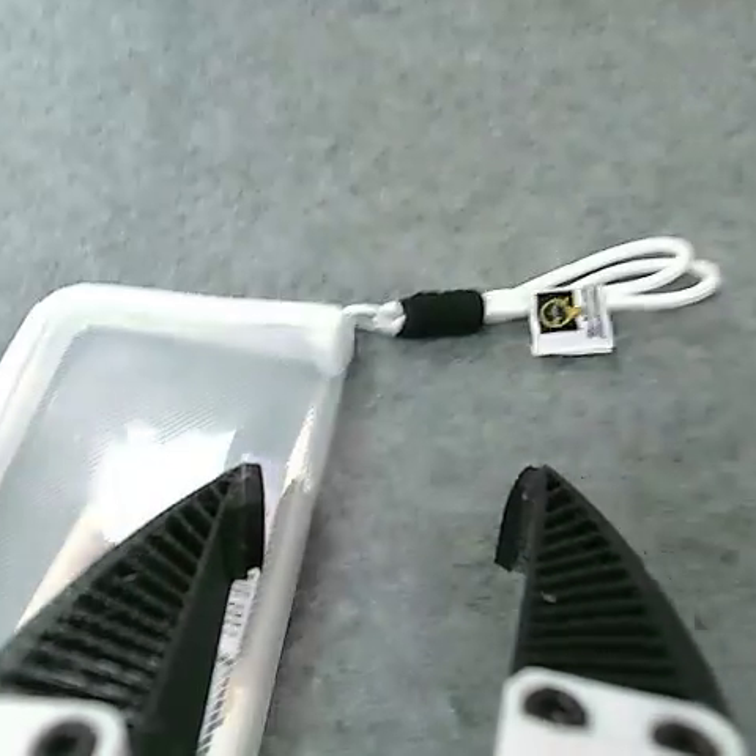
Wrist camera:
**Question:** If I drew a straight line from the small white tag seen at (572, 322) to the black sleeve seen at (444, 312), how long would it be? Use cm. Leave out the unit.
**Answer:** 4.6

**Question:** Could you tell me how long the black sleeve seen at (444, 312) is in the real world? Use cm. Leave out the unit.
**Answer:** 2.8

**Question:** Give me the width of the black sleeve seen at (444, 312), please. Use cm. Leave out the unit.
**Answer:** 1.7

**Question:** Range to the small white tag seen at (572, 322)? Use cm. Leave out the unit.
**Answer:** 26.0

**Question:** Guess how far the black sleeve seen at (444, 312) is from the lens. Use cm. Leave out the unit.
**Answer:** 25.9

